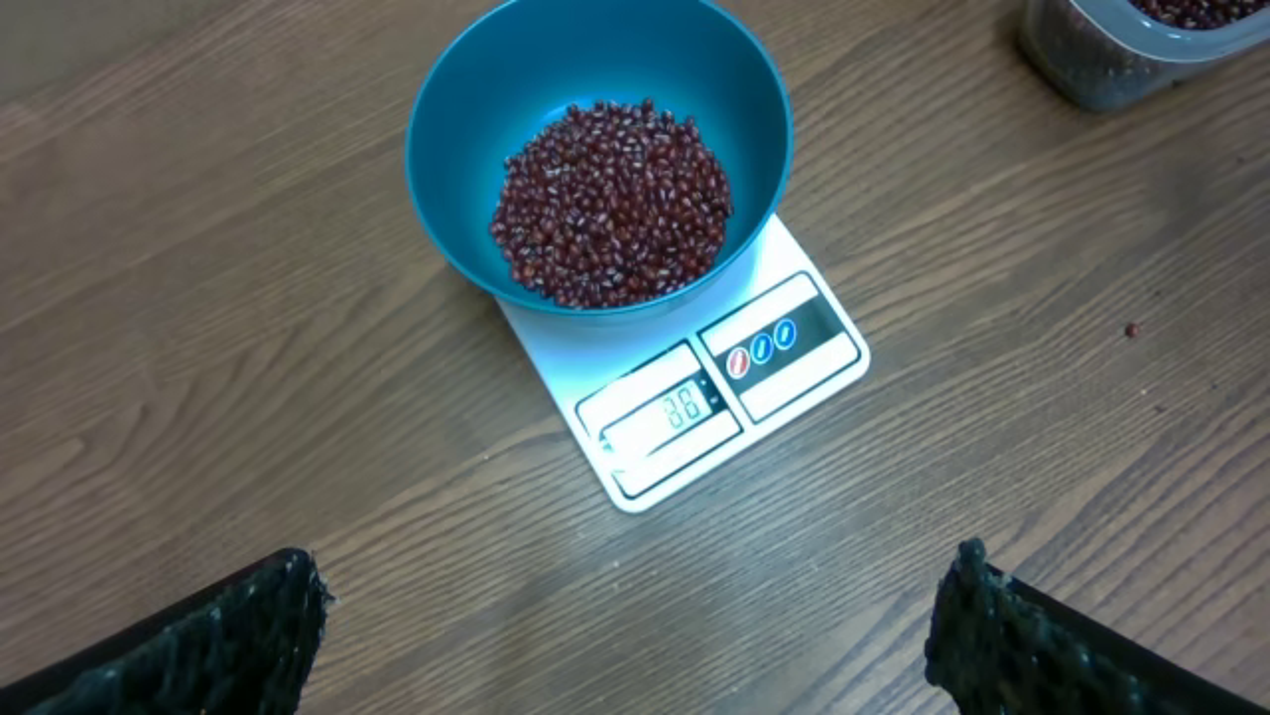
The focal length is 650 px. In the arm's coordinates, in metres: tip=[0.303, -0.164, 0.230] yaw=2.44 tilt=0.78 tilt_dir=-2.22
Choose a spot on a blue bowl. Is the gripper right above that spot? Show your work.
Blue bowl: pixel (548, 56)
Going straight down, the gripper lands at: (658, 578)
Error right in the picture ≈ -0.054 m
Error up in the picture ≈ 0.249 m
Picture right, in the arm's axes = (cos(yaw), sin(yaw)) = (cos(2.44), sin(2.44)) = (-0.764, 0.645)
Picture up, in the arm's axes = (-sin(yaw), cos(yaw)) = (-0.645, -0.764)
Move = error right * picture right + error up * picture up = -0.054 * (-0.764, 0.645) + 0.249 * (-0.645, -0.764) = (-0.119, -0.225) m
New position = tip + move = (0.303, -0.164) + (-0.119, -0.225) = (0.184, -0.389) m
Distance to move = sqrt((-0.119)^2 + (-0.225)^2) = 0.255 m
Lined up (within 0.02 m)? 0.255 >= 0.02, so no
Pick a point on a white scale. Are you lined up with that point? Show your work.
White scale: pixel (681, 384)
Going straight down, the gripper lands at: (658, 578)
Error right in the picture ≈ 0.013 m
Error up in the picture ≈ 0.093 m
Picture right, in the arm's axes = (cos(yaw), sin(yaw)) = (cos(2.44), sin(2.44)) = (-0.764, 0.645)
Picture up, in the arm's axes = (-sin(yaw), cos(yaw)) = (-0.645, -0.764)
Move = error right * picture right + error up * picture up = 0.013 * (-0.764, 0.645) + 0.093 * (-0.645, -0.764) = (-0.070, -0.063) m
New position = tip + move = (0.303, -0.164) + (-0.070, -0.063) = (0.233, -0.227) m
Distance to move = sqrt((-0.070)^2 + (-0.063)^2) = 0.094 m
Lined up (within 0.02 m)? 0.094 >= 0.02, so no
